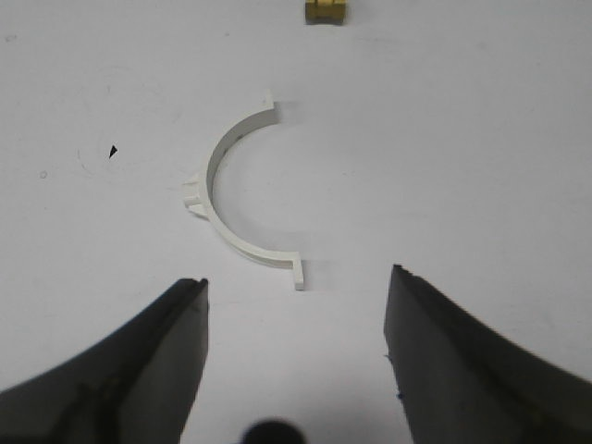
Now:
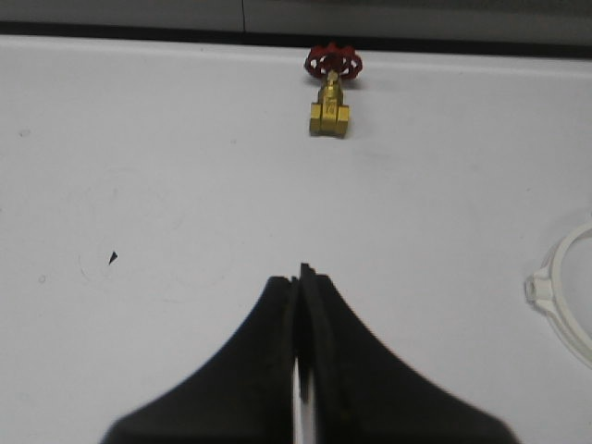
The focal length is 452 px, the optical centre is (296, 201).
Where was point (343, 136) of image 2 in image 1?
[341, 23]
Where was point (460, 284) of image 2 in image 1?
[464, 161]
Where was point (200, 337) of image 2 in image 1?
[204, 221]
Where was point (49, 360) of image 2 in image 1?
[57, 248]
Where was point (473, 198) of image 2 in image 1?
[477, 78]
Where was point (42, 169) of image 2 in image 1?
[32, 71]
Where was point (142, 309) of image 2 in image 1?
[146, 198]
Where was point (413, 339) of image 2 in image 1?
[416, 214]
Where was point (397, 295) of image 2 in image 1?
[400, 175]
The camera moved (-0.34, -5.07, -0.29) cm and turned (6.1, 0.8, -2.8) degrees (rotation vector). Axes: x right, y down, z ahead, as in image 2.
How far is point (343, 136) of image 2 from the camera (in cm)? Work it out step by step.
Same point in image 1: (341, 23)
Lens distortion: small
With the camera's turn undone = (341, 23) rotated by (-6.1, -0.8, 2.8) degrees = (340, 79)
Shift in y = 79 - 136 = -57 px
Pixels from centre = 79 - 201 = -122 px
Depth = (focal length * move down - pixels from centre * move ahead) / shift = (452 * (-5.07) - (-122) * (-0.29)) / (-57) = (-2291.64 - 35.38) / (-57) = -2327.02 / (-57) = 40.8 cm
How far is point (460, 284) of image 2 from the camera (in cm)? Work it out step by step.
Same point in image 1: (464, 161)
Lens distortion: small
With the camera's turn undone = (464, 161) rotated by (-6.1, -0.8, 2.8) degrees = (457, 217)
Shift in y = 217 - 284 = -67 px
Pixels from centre = 217 - 201 = 16 px
Depth = (focal length * move down - pixels from centre * move ahead) / shift = (452 * (-5.07) - 16 * (-0.29)) / (-67) = (-2291.64 - (-4.64)) / (-67) = -2287 / (-67) = 34.1 cm
